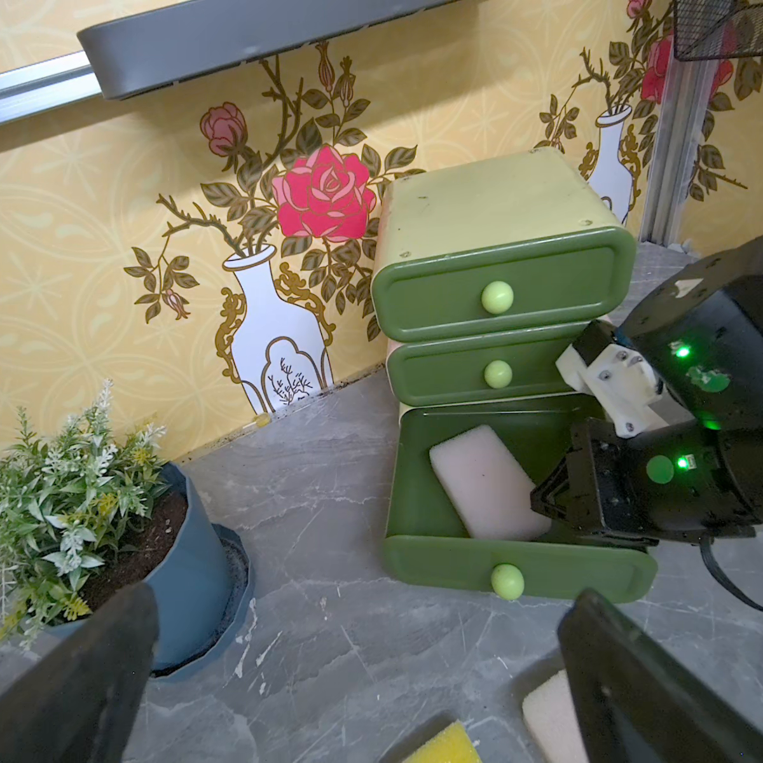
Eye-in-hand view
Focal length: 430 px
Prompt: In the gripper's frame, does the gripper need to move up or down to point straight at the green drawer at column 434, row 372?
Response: Down

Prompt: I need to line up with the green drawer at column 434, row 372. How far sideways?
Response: 70 millimetres right

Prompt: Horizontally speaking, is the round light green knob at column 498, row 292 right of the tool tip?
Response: Yep

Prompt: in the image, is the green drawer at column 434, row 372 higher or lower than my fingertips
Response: Higher

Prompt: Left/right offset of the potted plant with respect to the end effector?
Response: 178 millimetres left

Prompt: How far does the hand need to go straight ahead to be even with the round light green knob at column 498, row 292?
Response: 233 millimetres

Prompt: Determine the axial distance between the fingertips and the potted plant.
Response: 147 millimetres

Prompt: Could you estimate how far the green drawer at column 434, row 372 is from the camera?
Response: 358 millimetres

